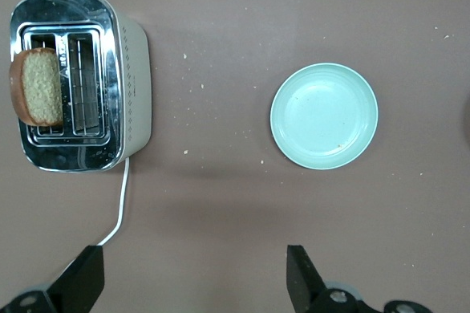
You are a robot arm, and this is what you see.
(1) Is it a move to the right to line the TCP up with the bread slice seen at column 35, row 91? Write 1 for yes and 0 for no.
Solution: 0
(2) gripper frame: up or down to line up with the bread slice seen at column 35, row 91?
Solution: up
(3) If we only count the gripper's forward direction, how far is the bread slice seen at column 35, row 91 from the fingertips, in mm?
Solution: 246 millimeters
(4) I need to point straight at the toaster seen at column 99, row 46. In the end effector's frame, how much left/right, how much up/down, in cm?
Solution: left: 14.5 centimeters, then up: 15.7 centimeters
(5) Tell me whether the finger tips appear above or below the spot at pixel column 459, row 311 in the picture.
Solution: above
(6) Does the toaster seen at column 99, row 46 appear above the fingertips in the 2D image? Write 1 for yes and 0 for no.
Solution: 1
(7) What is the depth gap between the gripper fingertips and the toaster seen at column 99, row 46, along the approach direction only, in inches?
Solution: 10.4 inches
